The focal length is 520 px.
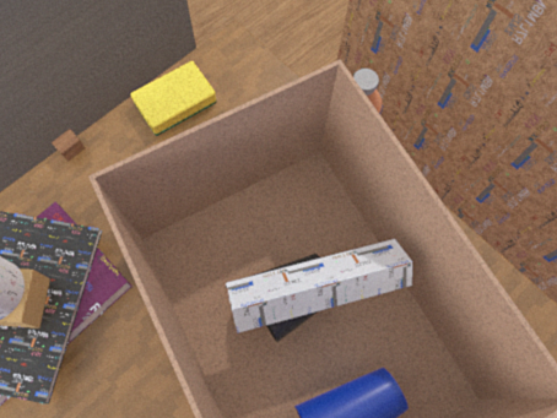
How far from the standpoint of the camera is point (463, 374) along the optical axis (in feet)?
2.214

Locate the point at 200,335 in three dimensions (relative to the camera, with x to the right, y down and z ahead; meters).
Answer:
(-0.103, 0.166, 0.683)

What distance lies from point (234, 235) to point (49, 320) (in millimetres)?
263

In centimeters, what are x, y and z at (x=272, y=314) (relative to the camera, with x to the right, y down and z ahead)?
(-0.7, 11.6, 57.4)

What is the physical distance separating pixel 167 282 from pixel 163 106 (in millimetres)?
264

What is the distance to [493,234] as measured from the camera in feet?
4.448

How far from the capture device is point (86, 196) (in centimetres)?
74.9

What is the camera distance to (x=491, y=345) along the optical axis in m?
0.561

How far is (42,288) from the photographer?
0.643 metres

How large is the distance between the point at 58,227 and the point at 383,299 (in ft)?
1.469

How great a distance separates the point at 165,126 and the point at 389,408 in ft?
1.613

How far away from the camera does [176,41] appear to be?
106.1 centimetres

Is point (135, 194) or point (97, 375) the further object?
point (97, 375)

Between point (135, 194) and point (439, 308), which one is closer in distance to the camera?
point (135, 194)

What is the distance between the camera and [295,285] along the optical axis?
574 mm

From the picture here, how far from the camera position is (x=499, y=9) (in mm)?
872
